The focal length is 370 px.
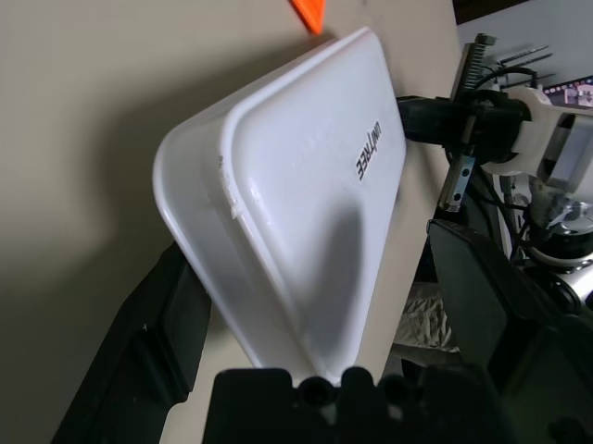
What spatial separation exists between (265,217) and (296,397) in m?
0.04

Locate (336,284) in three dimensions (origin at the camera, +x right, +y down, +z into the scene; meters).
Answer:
(0.012, 0.019, 0.118)

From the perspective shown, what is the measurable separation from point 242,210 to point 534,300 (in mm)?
65

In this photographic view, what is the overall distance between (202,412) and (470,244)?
4.01 inches

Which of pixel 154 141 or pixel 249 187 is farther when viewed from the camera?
pixel 154 141

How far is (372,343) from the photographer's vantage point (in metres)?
0.26

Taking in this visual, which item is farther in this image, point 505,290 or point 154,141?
point 154,141

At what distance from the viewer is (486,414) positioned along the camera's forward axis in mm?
57

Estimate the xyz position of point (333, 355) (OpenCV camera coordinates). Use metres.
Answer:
(0.010, 0.039, 0.108)

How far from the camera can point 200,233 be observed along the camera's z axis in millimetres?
89

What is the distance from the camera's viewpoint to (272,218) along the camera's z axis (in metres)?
0.09

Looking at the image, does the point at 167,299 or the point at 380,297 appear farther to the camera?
the point at 380,297

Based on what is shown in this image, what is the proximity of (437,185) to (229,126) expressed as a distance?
0.40m

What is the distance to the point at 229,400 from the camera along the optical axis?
0.206ft

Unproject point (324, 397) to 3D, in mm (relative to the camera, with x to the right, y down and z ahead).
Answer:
(5, 31, 65)

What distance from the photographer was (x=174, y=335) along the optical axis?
0.08 metres

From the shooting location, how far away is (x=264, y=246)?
0.283 ft

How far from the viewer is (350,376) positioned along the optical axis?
66 millimetres

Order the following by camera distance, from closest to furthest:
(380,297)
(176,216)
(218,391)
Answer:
(218,391)
(176,216)
(380,297)

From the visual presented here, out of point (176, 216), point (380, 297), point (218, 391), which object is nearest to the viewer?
point (218, 391)

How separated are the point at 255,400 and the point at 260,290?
3.3cm

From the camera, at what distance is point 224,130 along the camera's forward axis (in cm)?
7.9
